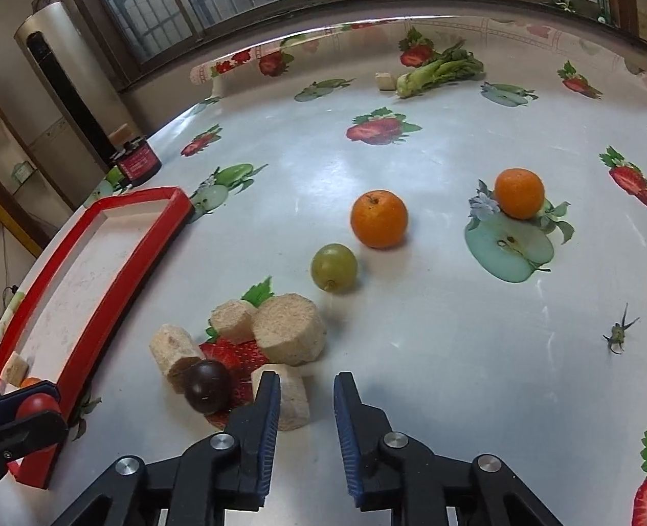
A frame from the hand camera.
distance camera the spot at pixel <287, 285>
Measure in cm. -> 19.4 cm
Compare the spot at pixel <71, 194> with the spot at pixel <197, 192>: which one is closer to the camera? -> the spot at pixel <197, 192>
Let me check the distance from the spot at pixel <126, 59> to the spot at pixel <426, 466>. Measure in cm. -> 240.0 cm
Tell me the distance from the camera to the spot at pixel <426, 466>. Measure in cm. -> 6.4 cm
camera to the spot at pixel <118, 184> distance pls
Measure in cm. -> 41.9 cm
